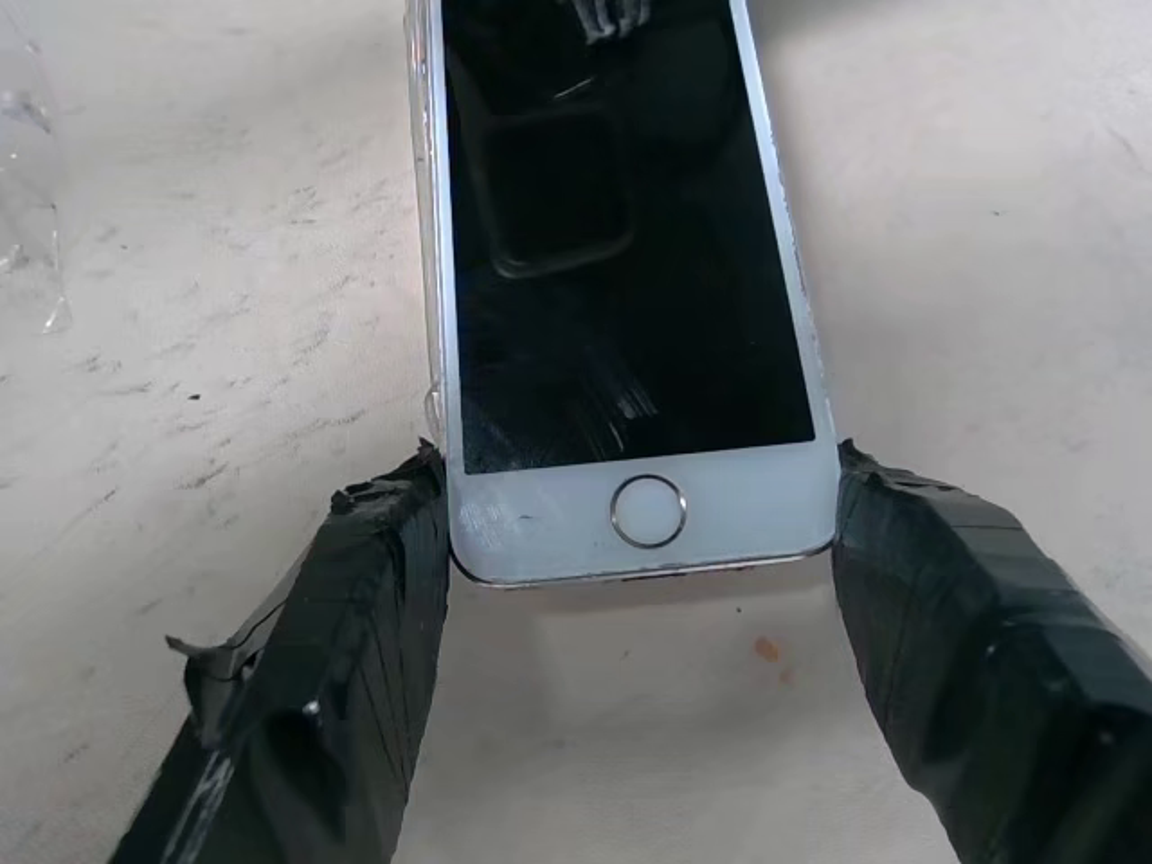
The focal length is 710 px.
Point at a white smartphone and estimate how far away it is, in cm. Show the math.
Location: (634, 400)
Endpoints: (433, 295), (799, 265)
Span in the image = √((799 − 433)² + (295 − 265)²) = 367 px
Actual span ≈ 5.6 cm
Depth = focal length × actual span ÷ span in the image = 710 × 5.6 ÷ 367 = 10.8 cm
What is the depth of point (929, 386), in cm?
11.7
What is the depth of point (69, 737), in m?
0.104
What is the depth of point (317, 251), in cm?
12.2
